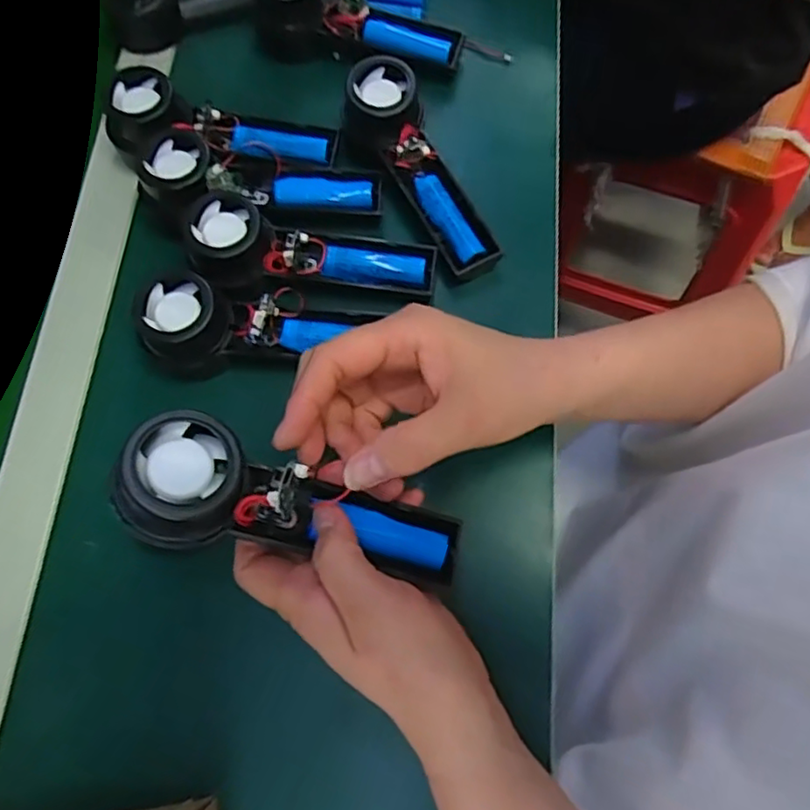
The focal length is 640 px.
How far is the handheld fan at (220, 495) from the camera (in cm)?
29.0
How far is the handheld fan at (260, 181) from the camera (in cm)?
42.7
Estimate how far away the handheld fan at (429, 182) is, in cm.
43.4
